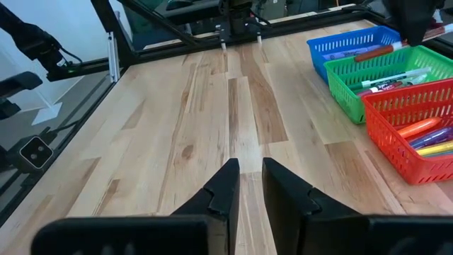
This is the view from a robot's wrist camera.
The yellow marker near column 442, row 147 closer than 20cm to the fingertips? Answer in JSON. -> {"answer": false}
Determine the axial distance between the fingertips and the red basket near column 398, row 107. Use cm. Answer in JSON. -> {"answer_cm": 19.0}
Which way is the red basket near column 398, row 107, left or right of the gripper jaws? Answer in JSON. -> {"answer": "right"}
